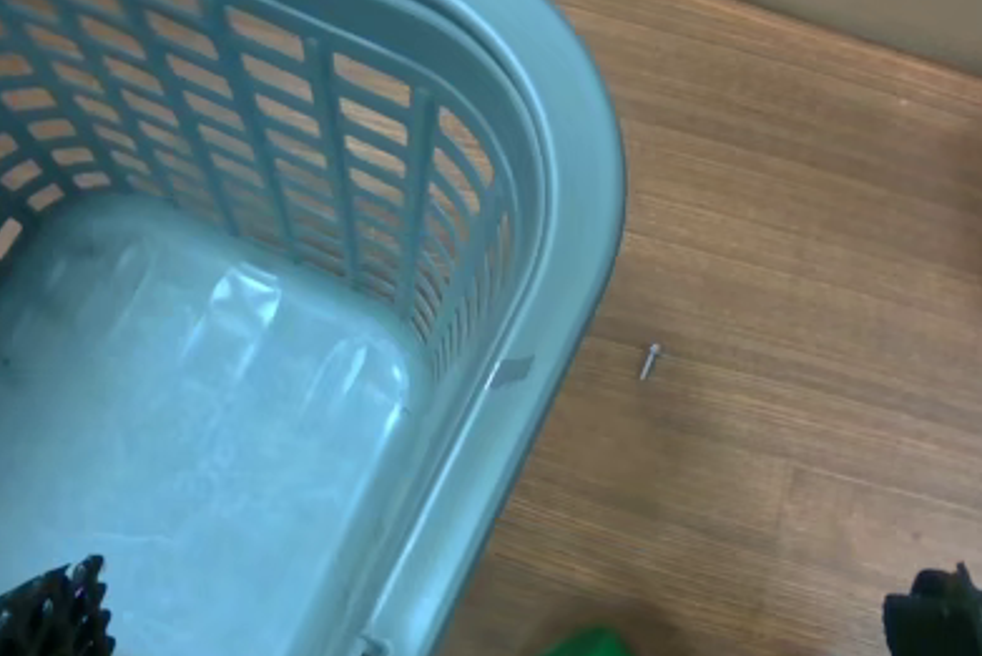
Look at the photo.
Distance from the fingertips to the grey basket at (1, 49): 0.332 m.
